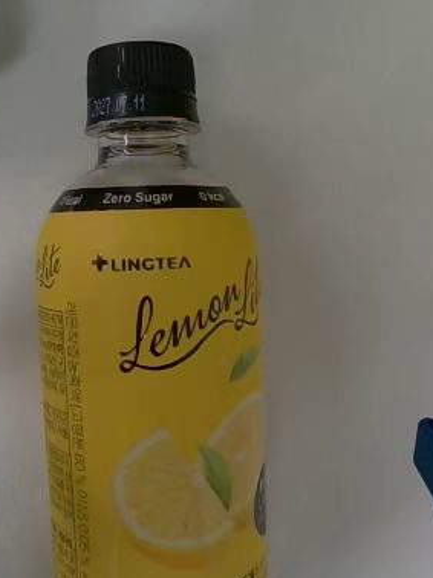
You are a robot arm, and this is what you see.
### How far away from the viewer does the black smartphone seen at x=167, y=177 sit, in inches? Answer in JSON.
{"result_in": null}

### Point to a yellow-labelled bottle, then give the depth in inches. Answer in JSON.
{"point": [159, 453], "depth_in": 5.8}

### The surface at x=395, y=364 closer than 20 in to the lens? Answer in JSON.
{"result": true}

